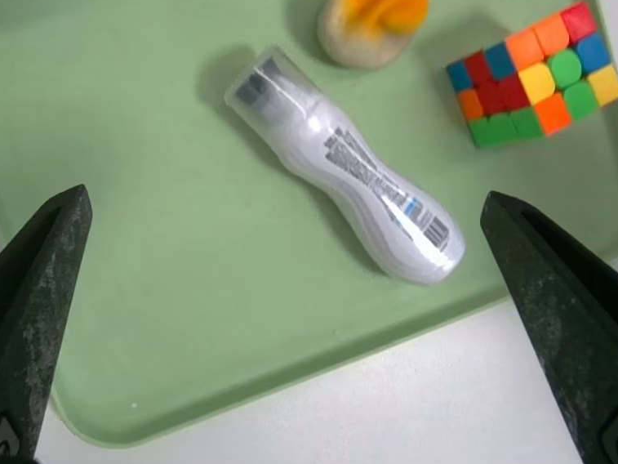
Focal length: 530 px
Q: How far away from the viewer does pixel (344, 312) sit?
a: 31.5 centimeters
b: 52.3 centimeters
A: a: 31.5 centimeters
Q: In terms of distance to the camera, which is greater: pixel (418, 106) or the white labelled bottle at (348, 161)?
a: pixel (418, 106)
b: the white labelled bottle at (348, 161)
A: a: pixel (418, 106)
Q: Tell me: pixel (386, 102) or pixel (110, 383), which is nearer the camera?
a: pixel (386, 102)
b: pixel (110, 383)
A: b: pixel (110, 383)
Q: Can you tell if pixel (547, 154) is more than 20 centimeters away from the camera?
a: No
b: Yes
A: b: Yes
Q: camera to pixel (338, 75) longer than camera to pixel (82, 149)?
a: No
b: Yes
A: b: Yes
Q: How far off is the small orange-and-cream bun at (375, 9) from whoever took this picture?
a: 19.5 centimeters
b: 38.6 centimeters
c: 54.4 centimeters
d: 27.4 centimeters
A: d: 27.4 centimeters
